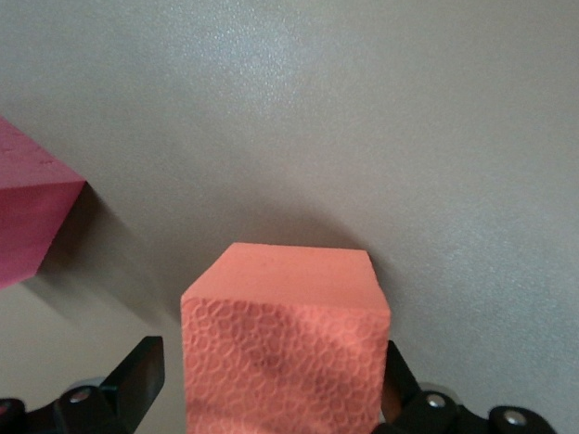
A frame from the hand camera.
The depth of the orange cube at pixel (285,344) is 4.1 inches.
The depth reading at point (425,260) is 6.1 inches.
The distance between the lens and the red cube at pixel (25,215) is 5.7 inches.
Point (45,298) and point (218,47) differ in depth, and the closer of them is point (218,47).
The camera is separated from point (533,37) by 5.3 inches.
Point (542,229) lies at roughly 5.8 inches from the camera.
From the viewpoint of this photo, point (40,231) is 6.3 inches away.
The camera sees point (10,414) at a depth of 3.8 inches.
